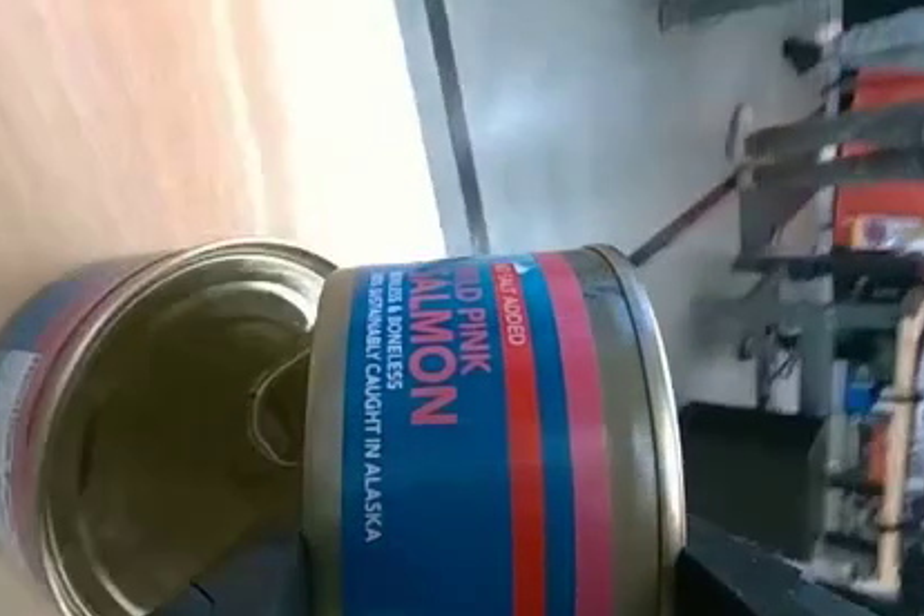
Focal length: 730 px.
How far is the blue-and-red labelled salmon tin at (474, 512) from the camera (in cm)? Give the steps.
Real size: about 4.5 cm
Edges: (306, 512), (684, 512)
Apparent size = 684 - 306 = 378 px
Distance = focal length * real size / apparent size = 730 * 4.5 / 378 = 8.7 cm
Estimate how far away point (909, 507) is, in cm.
295.4
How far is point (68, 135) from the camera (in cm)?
14.7
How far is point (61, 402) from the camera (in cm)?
11.2
